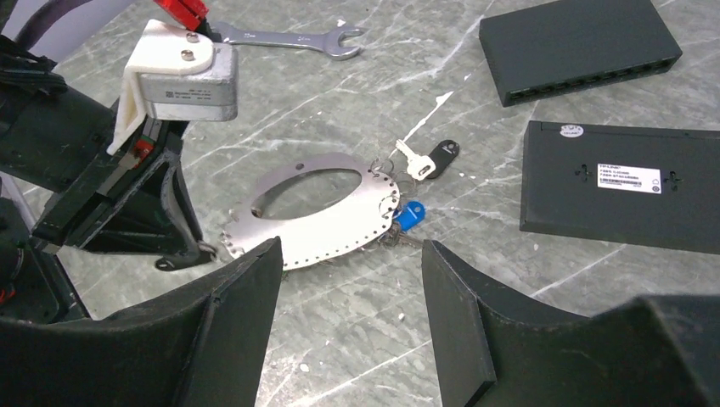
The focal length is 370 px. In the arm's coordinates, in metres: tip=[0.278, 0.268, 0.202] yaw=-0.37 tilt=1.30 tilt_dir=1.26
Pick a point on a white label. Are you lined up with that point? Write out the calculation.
White label: pixel (628, 178)
Going straight down, the gripper lands at: (405, 311)
Gap right in the image ~ 0.191 m
Gap up in the image ~ 0.096 m
Image right, in the arm's axes = (cos(yaw), sin(yaw)) = (cos(-0.37), sin(-0.37)) = (0.932, -0.362)
Image up, in the arm's axes = (-sin(yaw), cos(yaw)) = (0.362, 0.932)
Move = gap right * image right + gap up * image up = 0.191 * (0.932, -0.362) + 0.096 * (0.362, 0.932) = (0.213, 0.020) m
New position = tip + move = (0.278, 0.268) + (0.213, 0.020) = (0.491, 0.288) m
Distance to move = sqrt(0.213**2 + 0.020**2) = 0.214 m
Lined up (within 0.02 m)? 0.214 >= 0.02, so no
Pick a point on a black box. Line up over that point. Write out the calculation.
Black box: pixel (565, 46)
Going straight down, the gripper lands at: (405, 311)
Gap right in the image ~ 0.172 m
Gap up in the image ~ 0.242 m
Image right, in the arm's axes = (cos(yaw), sin(yaw)) = (cos(-0.37), sin(-0.37)) = (0.932, -0.362)
Image up, in the arm's axes = (-sin(yaw), cos(yaw)) = (0.362, 0.932)
Move = gap right * image right + gap up * image up = 0.172 * (0.932, -0.362) + 0.242 * (0.362, 0.932) = (0.248, 0.163) m
New position = tip + move = (0.278, 0.268) + (0.248, 0.163) = (0.526, 0.431) m
Distance to move = sqrt(0.248**2 + 0.163**2) = 0.297 m
Lined up to begin with (within 0.02 m)? 0.297 >= 0.02, so no
